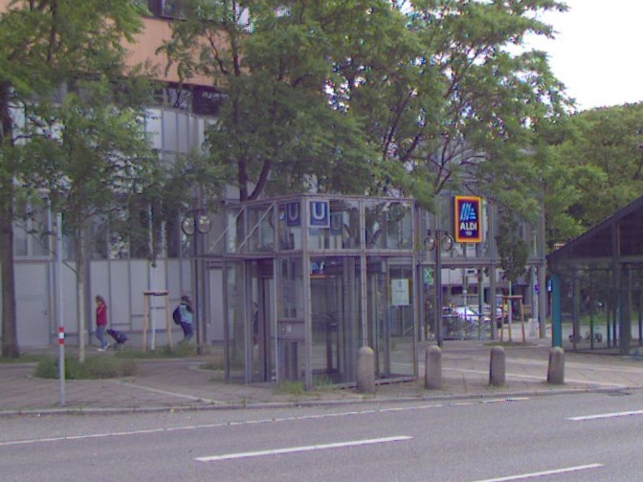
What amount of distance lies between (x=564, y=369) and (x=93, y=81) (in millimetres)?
11514

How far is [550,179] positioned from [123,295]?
14620mm

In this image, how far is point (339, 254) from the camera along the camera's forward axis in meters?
18.3

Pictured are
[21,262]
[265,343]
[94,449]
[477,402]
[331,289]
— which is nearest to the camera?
[94,449]

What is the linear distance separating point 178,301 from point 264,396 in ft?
42.6

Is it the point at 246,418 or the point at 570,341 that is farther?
the point at 570,341

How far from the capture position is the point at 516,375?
18959mm

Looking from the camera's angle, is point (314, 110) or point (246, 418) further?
point (314, 110)

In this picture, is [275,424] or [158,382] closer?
[275,424]

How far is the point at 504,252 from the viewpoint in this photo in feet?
115

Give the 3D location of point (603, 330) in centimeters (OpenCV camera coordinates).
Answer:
(919, 283, 3090)

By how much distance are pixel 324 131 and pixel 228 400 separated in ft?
23.3

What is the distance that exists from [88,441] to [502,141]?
19.2 m

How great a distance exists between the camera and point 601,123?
130 ft

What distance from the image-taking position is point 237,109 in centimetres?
2425

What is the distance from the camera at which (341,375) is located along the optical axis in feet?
57.8

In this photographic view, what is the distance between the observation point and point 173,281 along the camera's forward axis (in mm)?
30731

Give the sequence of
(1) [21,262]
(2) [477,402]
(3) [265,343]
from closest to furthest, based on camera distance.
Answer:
1. (2) [477,402]
2. (3) [265,343]
3. (1) [21,262]

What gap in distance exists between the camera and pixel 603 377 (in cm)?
1911

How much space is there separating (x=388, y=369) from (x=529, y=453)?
30.9 feet

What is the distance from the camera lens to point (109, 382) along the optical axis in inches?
689

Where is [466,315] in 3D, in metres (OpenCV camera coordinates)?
(6.82, 3.37, 44.55)

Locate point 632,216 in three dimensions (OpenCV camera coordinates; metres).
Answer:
(9.44, -0.68, 28.92)
